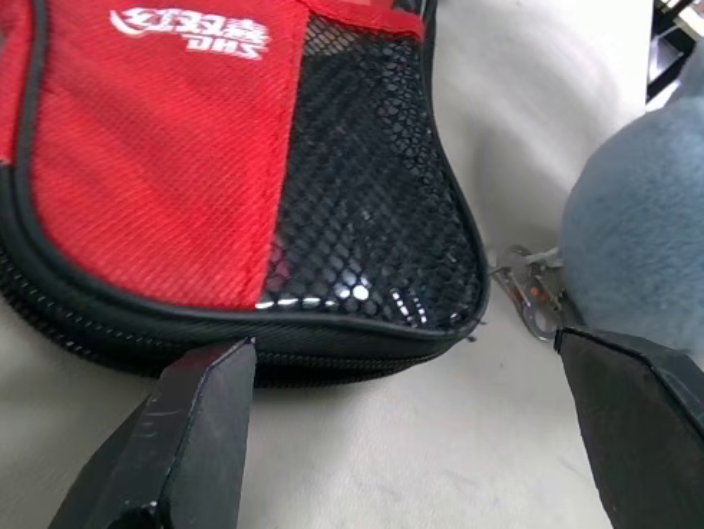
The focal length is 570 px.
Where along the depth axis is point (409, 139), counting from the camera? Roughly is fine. 17 cm
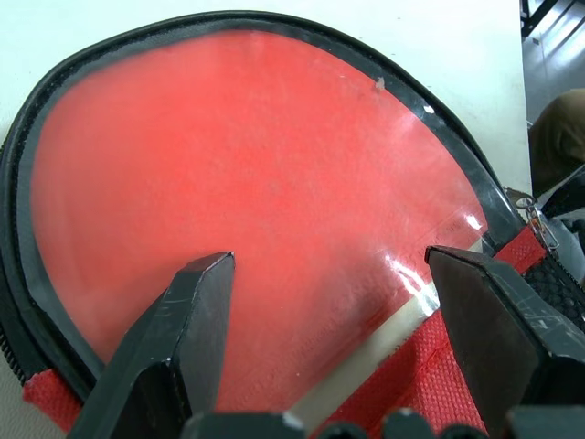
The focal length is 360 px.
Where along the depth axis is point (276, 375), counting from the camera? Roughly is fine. 10 cm
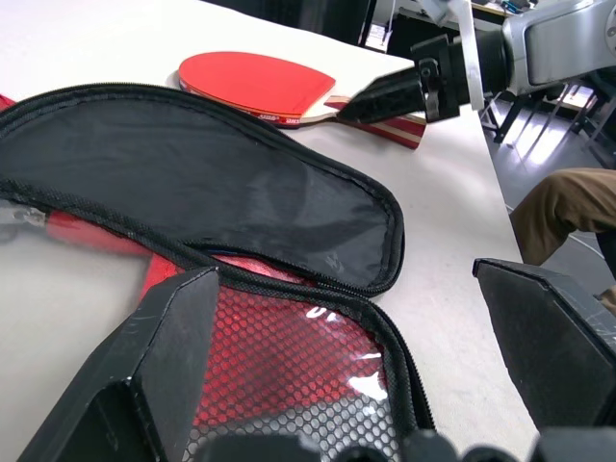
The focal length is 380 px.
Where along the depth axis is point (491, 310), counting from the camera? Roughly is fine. 10 cm
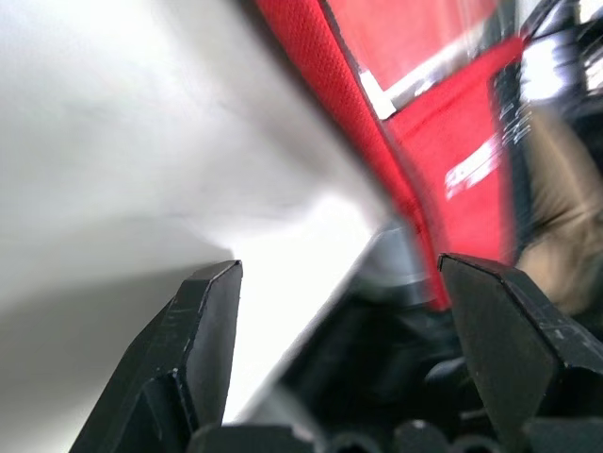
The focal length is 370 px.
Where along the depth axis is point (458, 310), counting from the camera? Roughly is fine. 10 cm
